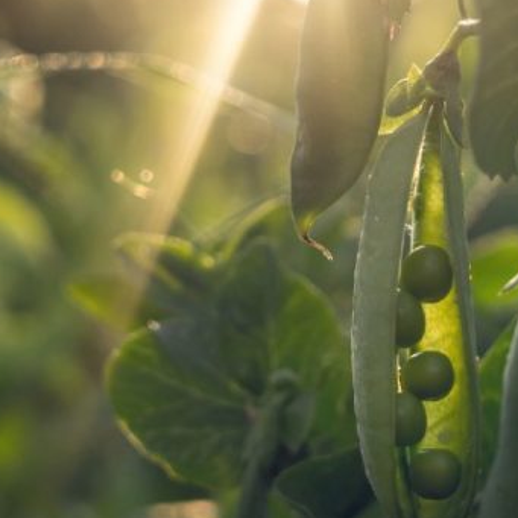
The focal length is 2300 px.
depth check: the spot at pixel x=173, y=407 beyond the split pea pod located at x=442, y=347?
Yep.
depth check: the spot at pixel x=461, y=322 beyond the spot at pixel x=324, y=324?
Nope.
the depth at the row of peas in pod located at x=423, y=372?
About 382 mm.
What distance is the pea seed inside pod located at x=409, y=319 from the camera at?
About 378 mm.
